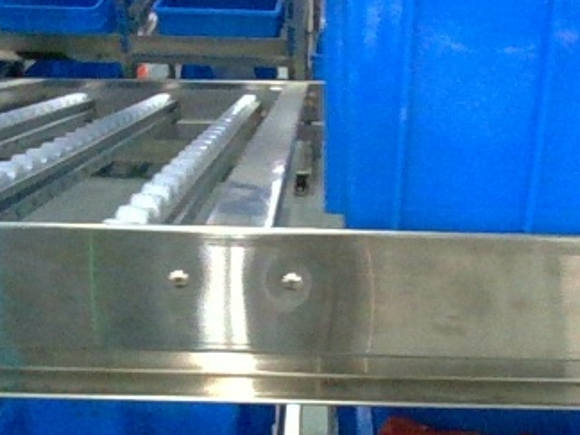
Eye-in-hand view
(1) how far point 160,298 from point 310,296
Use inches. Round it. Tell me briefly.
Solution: Close to 3 in.
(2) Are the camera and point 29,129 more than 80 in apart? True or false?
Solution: false
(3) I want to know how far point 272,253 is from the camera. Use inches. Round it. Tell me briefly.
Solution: Depth: 14 in.
